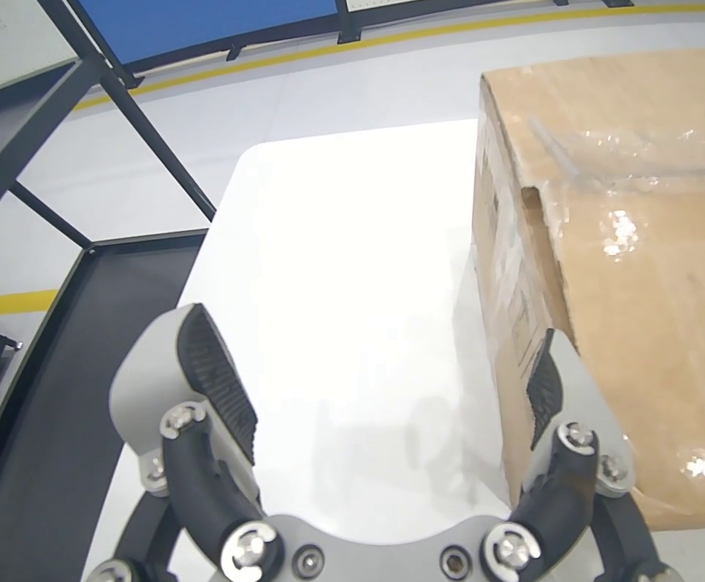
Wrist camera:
Of the two, the box seen at (638, 281) and point (391, 373), which is closest to the camera? Answer in a sentence. -> It's the box seen at (638, 281).
Let me know the depth of point (160, 311). Tell me briefly. -> Looks like 69.7 cm.
Is point (517, 69) nearer to the camera than point (669, 410), or the other way round? Tell me briefly. -> Point (669, 410), by the look of it.
i need the depth for point (562, 15)
Answer in a sentence. -> The camera is 180.3 cm from point (562, 15).
ok so point (359, 9) and point (700, 548), which one is further away from the camera in this shot
Answer in a sentence. -> Point (359, 9) is the more distant one.
what's the real distance point (359, 9) to the box seen at (638, 281)
Tell me briefly. -> About 250.8 cm apart.
